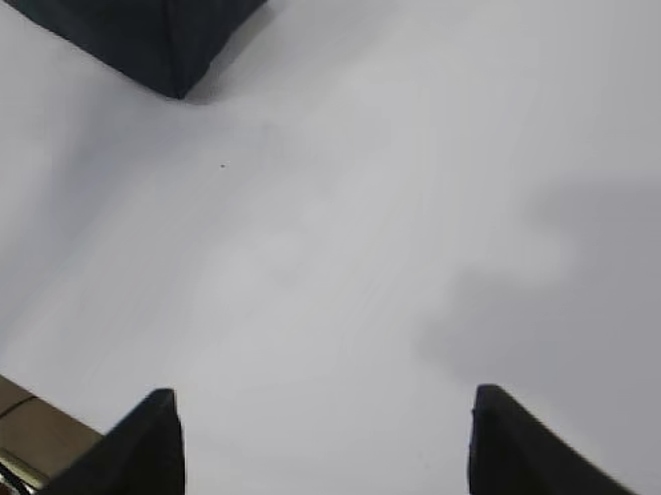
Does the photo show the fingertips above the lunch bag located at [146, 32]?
No.
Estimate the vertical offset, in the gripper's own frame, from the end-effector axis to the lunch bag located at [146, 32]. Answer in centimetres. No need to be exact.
In the gripper frame, the vertical correction needed to align with the lunch bag located at [146, 32] is 5 centimetres up.
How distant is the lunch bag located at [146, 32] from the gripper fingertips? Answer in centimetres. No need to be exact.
The lunch bag located at [146, 32] is located 38 centimetres from the end effector's fingertips.
